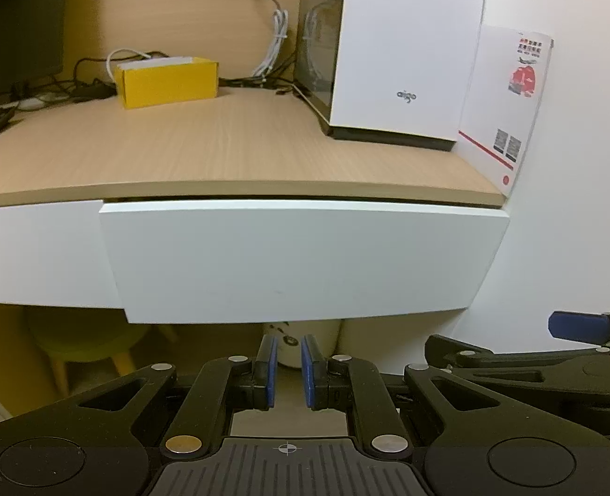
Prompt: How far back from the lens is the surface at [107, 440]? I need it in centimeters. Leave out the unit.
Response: 5.3

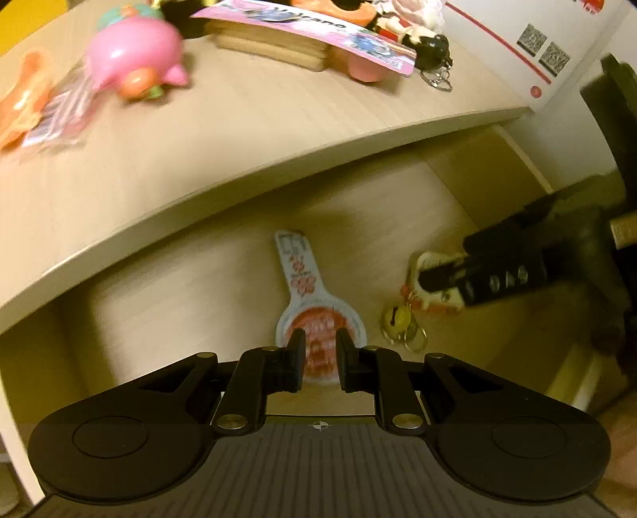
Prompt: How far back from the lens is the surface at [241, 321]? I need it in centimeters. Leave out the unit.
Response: 19.2

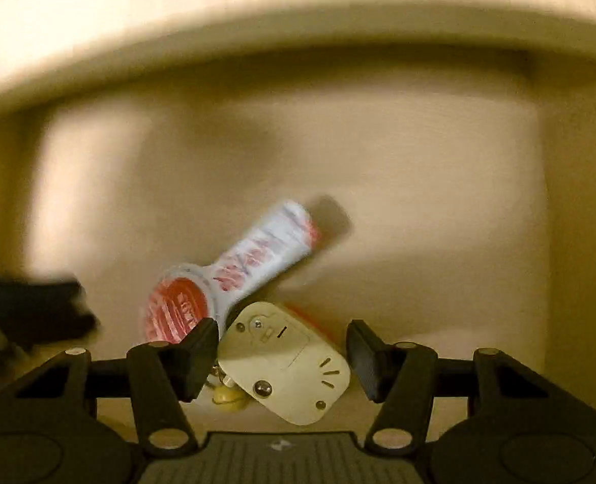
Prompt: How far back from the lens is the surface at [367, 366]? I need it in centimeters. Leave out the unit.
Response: 10.5

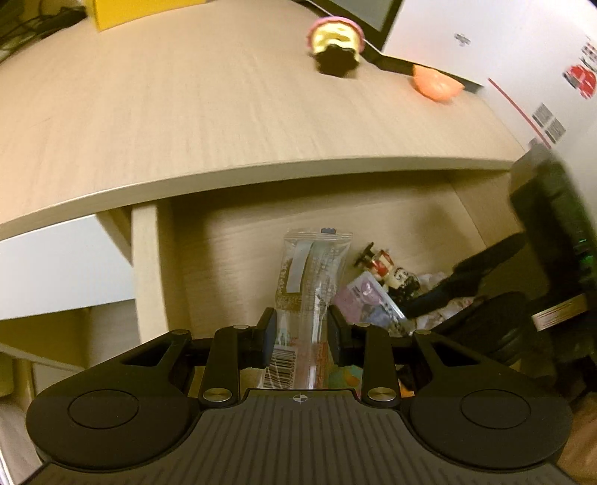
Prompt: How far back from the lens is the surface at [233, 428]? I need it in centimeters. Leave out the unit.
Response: 4.9

